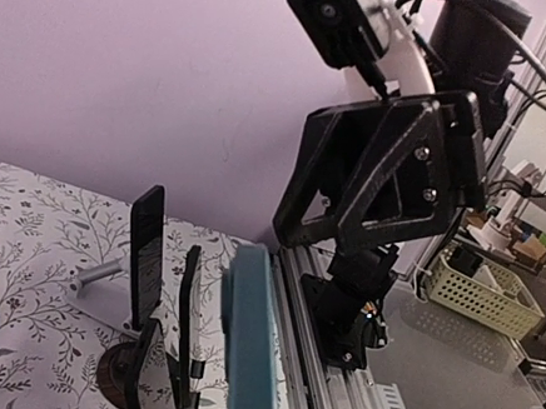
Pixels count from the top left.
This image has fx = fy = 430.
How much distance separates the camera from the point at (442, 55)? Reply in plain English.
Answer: Depth: 0.248 m.
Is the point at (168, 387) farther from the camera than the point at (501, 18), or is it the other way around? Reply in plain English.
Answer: Probably the point at (168, 387).
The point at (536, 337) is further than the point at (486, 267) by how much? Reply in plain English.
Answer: It's 2.024 m farther away.
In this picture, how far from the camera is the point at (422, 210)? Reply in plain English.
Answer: 0.197 m.
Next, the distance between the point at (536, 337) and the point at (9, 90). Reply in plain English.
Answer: I'd say 3.750 m.
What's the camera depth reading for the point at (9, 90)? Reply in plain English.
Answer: The depth is 0.615 m.
